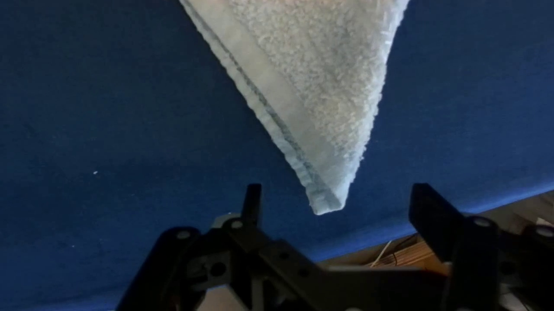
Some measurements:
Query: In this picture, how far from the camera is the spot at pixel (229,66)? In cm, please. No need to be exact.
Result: 17 centimeters.
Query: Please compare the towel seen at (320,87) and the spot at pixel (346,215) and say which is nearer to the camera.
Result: The towel seen at (320,87).
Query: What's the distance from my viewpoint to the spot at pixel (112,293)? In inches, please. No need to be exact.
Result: 9 inches.
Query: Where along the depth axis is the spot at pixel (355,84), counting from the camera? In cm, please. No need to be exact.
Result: 16 centimeters.
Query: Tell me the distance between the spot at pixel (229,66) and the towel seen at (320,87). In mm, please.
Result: 49 millimeters.
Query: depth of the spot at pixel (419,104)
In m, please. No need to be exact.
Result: 0.17 meters.
